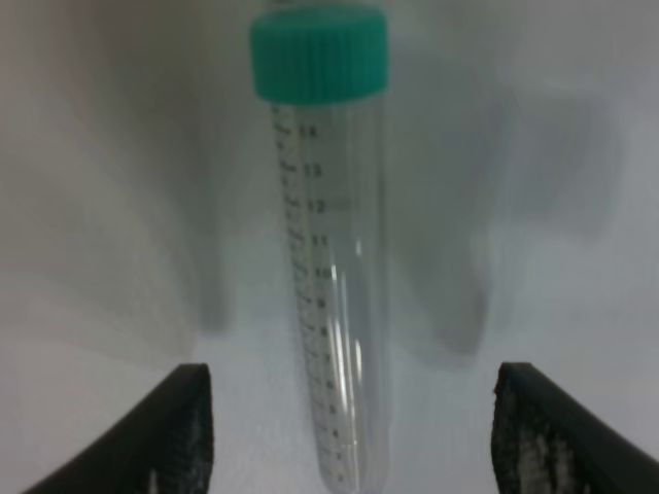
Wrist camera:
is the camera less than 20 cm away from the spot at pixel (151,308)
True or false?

true

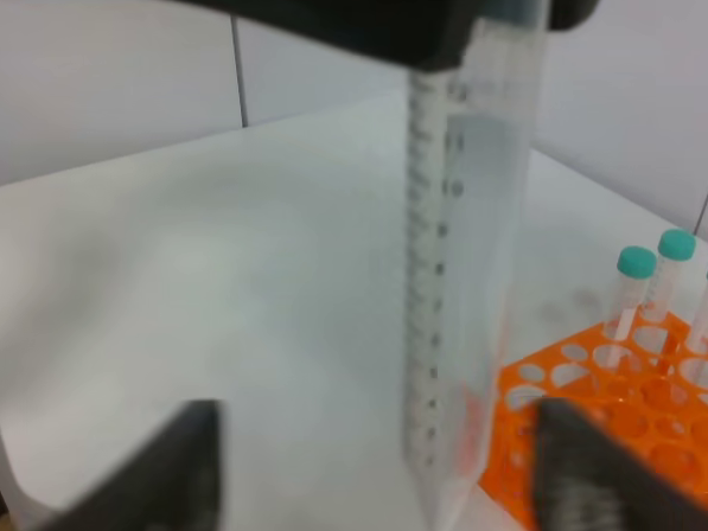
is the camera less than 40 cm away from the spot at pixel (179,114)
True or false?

false

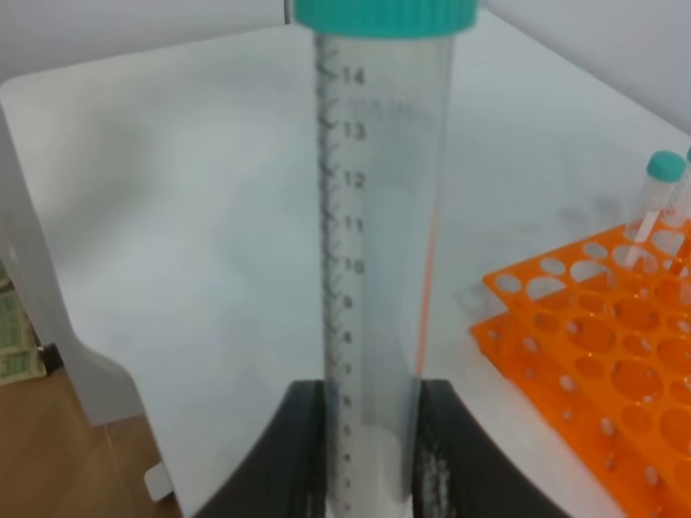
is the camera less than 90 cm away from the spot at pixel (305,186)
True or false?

true

